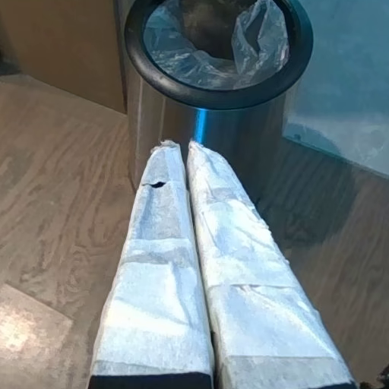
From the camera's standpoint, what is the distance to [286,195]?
2.706 feet

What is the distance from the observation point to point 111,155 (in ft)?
2.739

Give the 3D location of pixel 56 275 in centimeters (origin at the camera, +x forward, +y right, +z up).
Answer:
(73.5, -21.1, -12.3)

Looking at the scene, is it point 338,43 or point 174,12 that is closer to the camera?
point 174,12

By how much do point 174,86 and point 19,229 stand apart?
395mm

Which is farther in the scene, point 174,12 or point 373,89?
point 373,89

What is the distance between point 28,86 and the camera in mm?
910

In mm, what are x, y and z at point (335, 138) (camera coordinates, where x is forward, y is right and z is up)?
(878, 238, 98)

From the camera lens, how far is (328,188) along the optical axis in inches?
32.88

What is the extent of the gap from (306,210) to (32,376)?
485 millimetres

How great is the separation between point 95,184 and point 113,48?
0.221 m

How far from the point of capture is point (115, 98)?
84.2 centimetres

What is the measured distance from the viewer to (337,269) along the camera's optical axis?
77.7cm

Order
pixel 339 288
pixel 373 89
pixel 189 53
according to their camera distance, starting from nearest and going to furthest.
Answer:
pixel 189 53
pixel 339 288
pixel 373 89

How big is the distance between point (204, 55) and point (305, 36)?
113mm

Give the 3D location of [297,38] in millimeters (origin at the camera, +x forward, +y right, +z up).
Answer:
(543, 109, 169)

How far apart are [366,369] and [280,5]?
500 mm

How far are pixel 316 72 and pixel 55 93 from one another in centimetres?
48.9

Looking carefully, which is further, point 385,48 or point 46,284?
point 385,48

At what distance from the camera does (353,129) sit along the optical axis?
88.9 centimetres

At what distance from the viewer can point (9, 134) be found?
0.847 meters

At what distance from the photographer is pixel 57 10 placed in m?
0.715

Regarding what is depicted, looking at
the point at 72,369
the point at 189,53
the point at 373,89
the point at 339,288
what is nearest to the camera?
the point at 189,53
